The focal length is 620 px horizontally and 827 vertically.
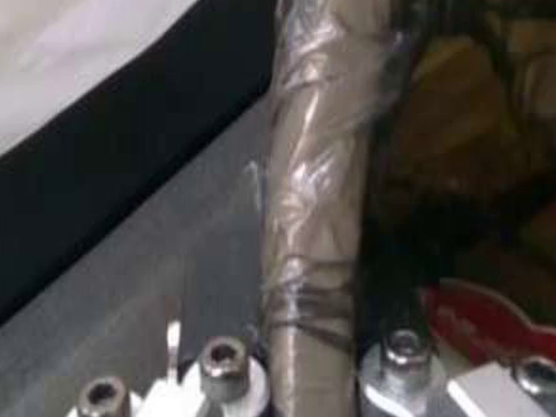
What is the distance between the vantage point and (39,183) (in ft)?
1.247

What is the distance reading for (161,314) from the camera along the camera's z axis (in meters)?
0.421

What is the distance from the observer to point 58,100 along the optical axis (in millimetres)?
312

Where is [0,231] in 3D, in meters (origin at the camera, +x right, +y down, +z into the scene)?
(-0.173, 0.011, 0.373)

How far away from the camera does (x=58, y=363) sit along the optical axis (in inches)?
15.59

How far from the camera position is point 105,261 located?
428mm

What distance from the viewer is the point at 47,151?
14.71 inches

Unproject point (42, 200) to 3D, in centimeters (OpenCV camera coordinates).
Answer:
(-15.2, -0.4, 38.7)

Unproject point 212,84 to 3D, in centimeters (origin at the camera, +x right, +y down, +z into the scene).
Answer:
(-4.9, -6.9, 45.2)

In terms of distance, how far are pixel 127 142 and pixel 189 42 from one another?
0.219 ft

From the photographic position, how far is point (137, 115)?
414mm

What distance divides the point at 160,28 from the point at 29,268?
0.528 feet

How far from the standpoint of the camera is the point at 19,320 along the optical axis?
0.403 metres

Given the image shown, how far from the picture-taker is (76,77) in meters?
0.311
